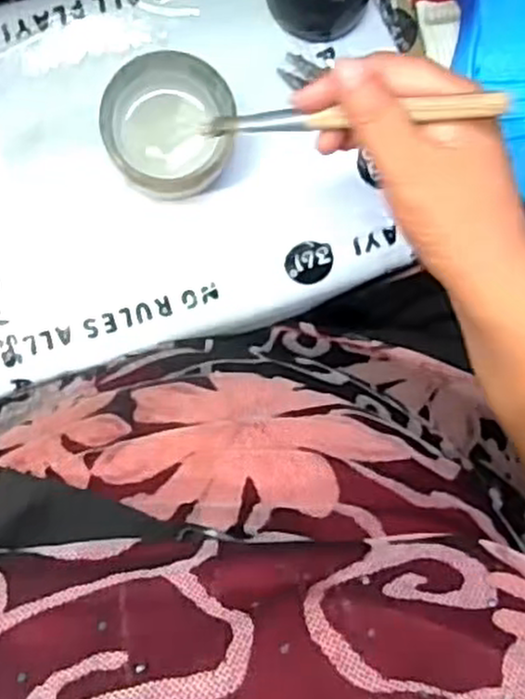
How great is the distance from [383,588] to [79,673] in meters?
0.10

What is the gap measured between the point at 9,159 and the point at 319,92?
24.7cm

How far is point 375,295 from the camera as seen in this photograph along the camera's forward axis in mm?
614

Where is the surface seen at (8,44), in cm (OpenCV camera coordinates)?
(-16.8, -20.3, 46.8)

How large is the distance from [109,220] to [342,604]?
1.066 ft

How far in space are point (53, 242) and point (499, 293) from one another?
0.29 m

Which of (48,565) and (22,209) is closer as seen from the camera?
(48,565)

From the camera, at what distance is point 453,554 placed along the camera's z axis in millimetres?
266

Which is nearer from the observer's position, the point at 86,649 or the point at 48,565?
the point at 86,649

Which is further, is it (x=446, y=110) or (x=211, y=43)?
(x=211, y=43)

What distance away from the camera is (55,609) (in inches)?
9.12

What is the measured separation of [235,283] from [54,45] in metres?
0.20

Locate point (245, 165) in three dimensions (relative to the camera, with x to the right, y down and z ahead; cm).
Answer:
(-1.2, -12.6, 49.1)

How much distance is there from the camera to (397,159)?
314mm

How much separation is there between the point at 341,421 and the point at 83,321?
20.0cm

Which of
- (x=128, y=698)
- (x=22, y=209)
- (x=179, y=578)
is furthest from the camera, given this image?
(x=22, y=209)

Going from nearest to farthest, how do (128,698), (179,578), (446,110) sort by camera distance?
1. (128,698)
2. (179,578)
3. (446,110)

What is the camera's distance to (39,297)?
0.48m

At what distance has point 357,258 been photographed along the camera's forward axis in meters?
0.50

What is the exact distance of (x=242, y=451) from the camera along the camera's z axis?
1.116ft

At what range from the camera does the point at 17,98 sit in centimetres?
47.4

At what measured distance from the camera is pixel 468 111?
0.31 m

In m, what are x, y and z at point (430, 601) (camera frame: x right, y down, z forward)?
(0.053, 0.078, 0.241)
